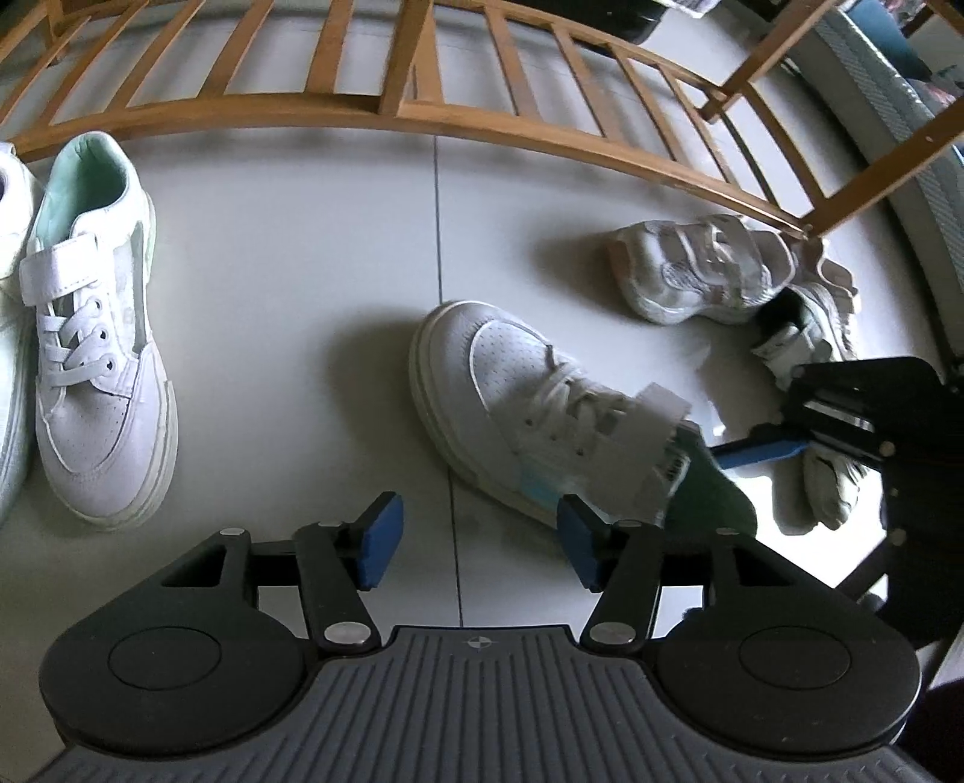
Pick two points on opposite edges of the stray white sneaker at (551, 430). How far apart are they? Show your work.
Actual span ~ 12.6 cm
Endpoints: (409, 361), (674, 490)
Apparent span = sqrt((674 - 409)**2 + (490 - 361)**2) = 295 px
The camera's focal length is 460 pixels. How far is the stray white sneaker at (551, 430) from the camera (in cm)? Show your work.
Depth = focal length * actual span / apparent span = 460 * 12.6 / 295 = 19.6 cm
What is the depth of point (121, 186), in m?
0.148
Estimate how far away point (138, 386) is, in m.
0.153
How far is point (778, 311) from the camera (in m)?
0.317
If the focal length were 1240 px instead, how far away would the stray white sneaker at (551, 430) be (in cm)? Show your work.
Depth = focal length * actual span / apparent span = 1240 * 12.6 / 295 = 53.0 cm
